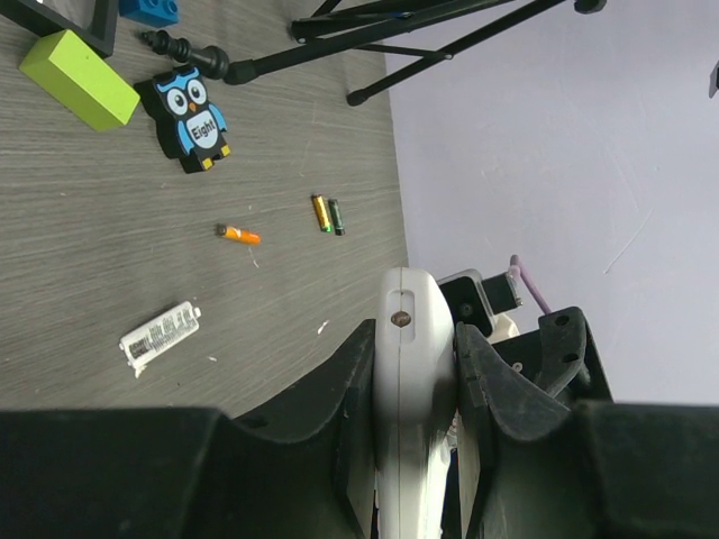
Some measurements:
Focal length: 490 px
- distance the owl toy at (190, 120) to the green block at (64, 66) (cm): 9.3
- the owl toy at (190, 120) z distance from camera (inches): 13.8
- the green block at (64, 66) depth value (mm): 260
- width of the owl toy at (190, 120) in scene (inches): 2.0
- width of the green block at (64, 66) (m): 0.034
